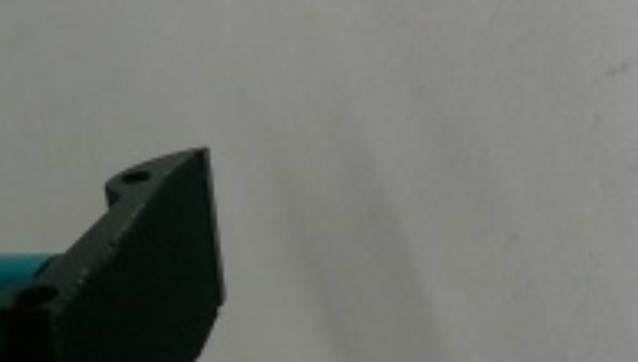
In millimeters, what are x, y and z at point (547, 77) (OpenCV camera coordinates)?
(62, -28, 187)

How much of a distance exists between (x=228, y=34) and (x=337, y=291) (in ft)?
0.235

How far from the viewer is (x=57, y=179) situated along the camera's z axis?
0.614 ft

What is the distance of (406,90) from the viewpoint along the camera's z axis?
0.614ft

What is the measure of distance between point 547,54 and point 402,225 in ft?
0.200

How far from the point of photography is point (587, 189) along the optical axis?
7.39 inches

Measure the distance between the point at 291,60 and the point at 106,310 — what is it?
0.122 meters

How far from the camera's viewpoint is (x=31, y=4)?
0.187 m

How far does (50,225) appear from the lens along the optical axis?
0.187 metres

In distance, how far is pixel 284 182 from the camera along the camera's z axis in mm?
188

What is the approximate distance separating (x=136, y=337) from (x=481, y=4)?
139 millimetres

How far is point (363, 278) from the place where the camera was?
0.616 feet

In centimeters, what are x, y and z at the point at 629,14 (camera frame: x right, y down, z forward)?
(8.6, -4.6, 18.7)

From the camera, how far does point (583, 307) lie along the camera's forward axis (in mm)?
188

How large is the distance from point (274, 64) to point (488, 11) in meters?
0.059

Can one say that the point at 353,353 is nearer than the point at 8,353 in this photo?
No

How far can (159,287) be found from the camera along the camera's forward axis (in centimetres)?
8.7

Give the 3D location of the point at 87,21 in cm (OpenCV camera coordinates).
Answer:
(-5.7, -4.0, 18.7)

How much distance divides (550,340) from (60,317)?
152 mm

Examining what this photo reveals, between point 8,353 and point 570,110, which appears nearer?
point 8,353
